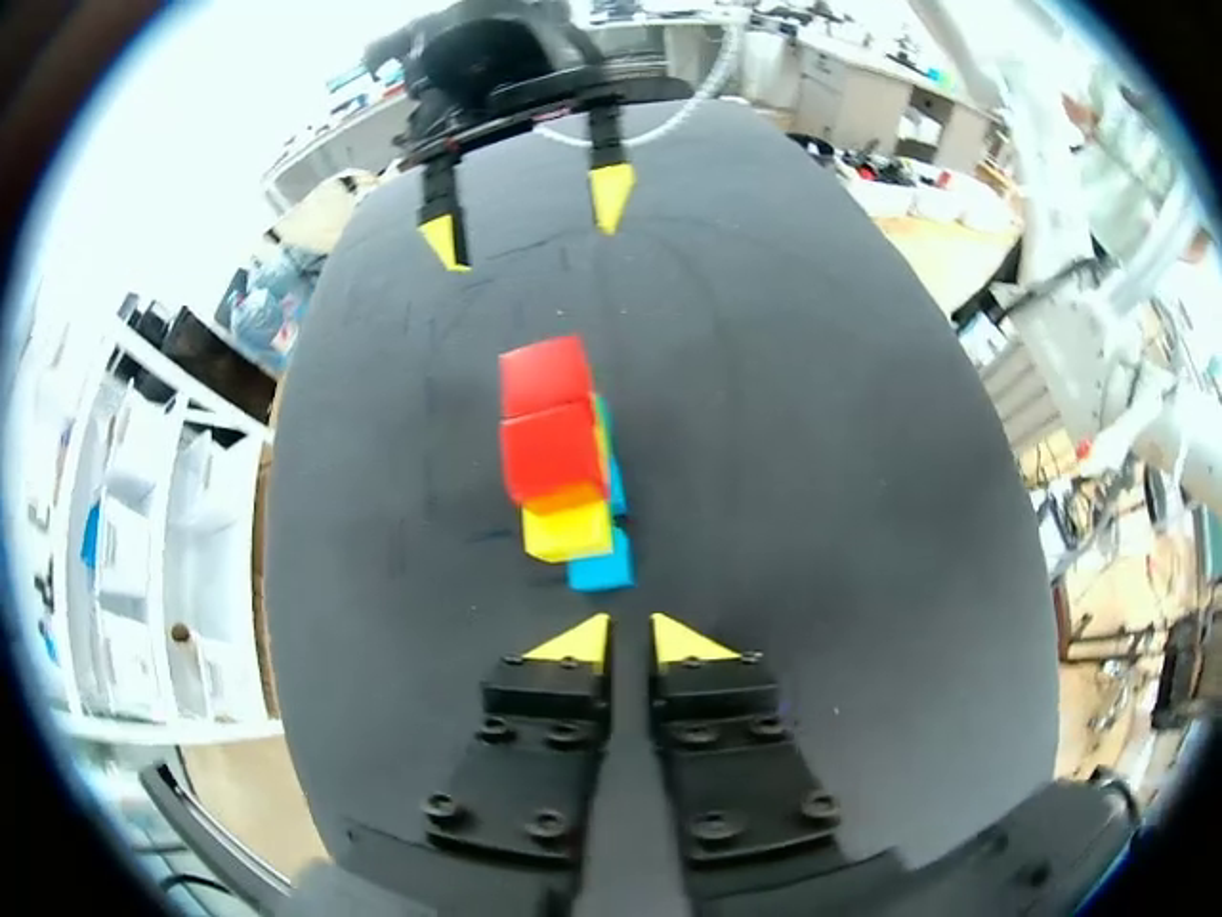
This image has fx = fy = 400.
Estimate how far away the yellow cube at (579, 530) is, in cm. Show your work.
Actual size ≈ 3.6 cm
Edge pixels: (523, 537), (612, 527)
Size in pixels = √((612 - 523)² + (537 - 527)²) = 90 px
Distance from the camera = focal length × actual size / size in pixels = 400 × 3.6 / 90 = 16.0 cm
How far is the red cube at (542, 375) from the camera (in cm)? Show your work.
Actual size ≈ 3.3 cm
Edge pixels: (501, 386), (586, 365)
Size in pixels = √((586 - 501)² + (386 - 365)²) = 88 px
Distance from the camera = focal length × actual size / size in pixels = 400 × 3.3 / 88 = 15.0 cm
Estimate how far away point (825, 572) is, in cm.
22.0
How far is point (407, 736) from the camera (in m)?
0.203
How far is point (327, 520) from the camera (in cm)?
26.4
